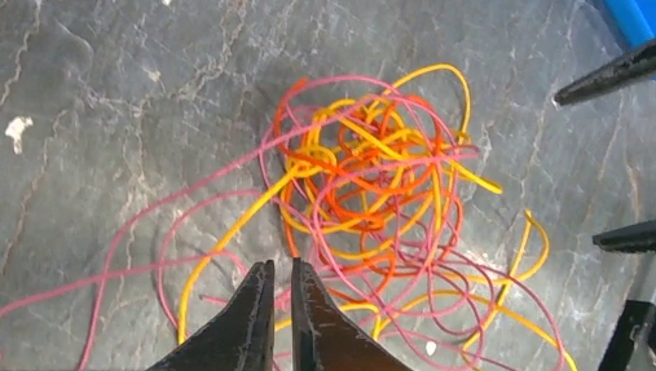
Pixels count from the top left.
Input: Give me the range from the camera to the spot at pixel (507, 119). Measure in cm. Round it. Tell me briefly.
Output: Depth: 30 cm.
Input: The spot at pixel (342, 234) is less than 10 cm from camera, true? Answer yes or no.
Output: no
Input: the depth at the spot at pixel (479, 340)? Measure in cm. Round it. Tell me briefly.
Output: About 29 cm.
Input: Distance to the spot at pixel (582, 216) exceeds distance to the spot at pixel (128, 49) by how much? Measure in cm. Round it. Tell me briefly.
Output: Estimated 17 cm.
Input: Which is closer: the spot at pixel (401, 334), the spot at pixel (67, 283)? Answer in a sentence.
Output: The spot at pixel (67, 283) is closest.
